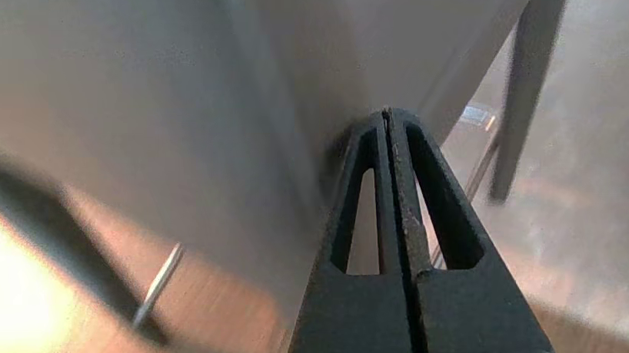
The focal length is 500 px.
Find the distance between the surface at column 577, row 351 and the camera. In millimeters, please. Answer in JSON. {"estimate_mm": 637}
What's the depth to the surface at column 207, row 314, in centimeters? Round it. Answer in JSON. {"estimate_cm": 74}
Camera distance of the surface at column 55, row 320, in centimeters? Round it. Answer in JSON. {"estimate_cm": 77}
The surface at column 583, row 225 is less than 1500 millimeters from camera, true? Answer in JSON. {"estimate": true}
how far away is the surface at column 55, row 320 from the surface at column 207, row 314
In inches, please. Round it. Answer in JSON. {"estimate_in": 9}
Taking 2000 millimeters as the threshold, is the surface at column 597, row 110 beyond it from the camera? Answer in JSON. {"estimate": false}
